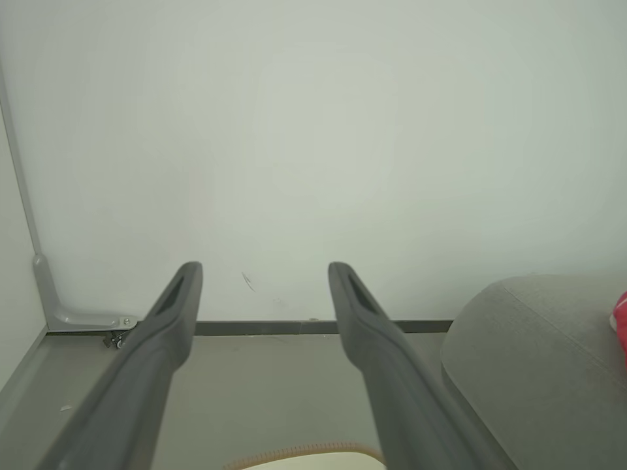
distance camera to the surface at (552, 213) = 94.0 centimetres
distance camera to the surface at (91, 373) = 69.3 centimetres
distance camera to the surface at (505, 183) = 87.2 centimetres
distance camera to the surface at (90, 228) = 69.5 centimetres
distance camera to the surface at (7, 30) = 52.0 centimetres
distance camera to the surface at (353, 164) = 77.1 centimetres
